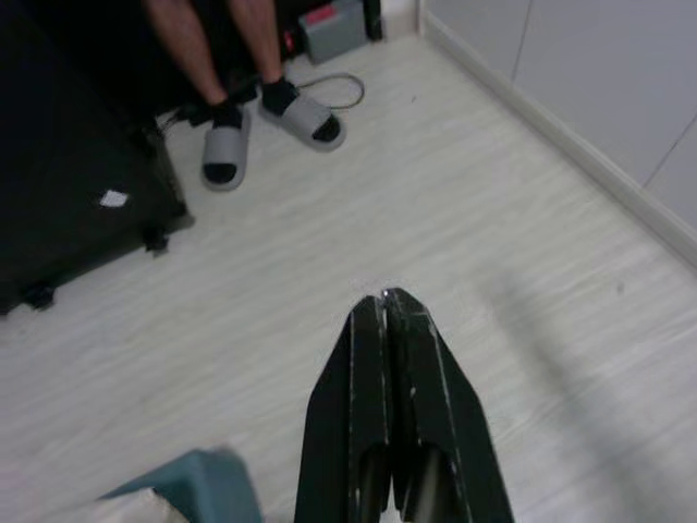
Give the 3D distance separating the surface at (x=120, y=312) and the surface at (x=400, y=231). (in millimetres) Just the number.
611
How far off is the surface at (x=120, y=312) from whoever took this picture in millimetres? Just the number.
932
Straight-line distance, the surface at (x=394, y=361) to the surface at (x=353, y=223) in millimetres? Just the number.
865
